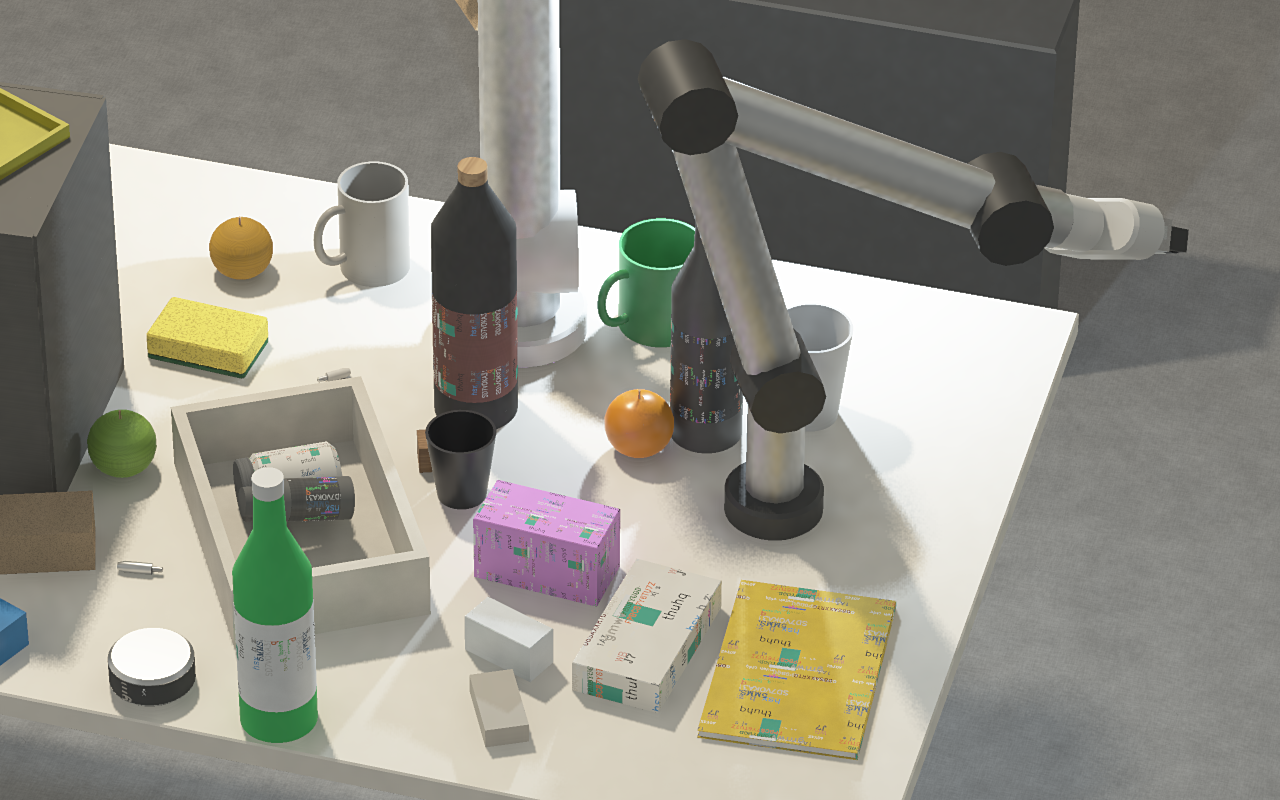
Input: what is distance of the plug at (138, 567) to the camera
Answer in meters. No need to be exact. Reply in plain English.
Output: The range from the camera to the plug at (138, 567) is 5.2m.
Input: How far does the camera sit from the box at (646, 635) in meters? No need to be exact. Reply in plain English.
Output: The camera is separated from the box at (646, 635) by 5.1m.
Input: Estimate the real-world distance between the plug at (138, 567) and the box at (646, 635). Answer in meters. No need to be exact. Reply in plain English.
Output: Between the plug at (138, 567) and the box at (646, 635), the distance is 0.5m.
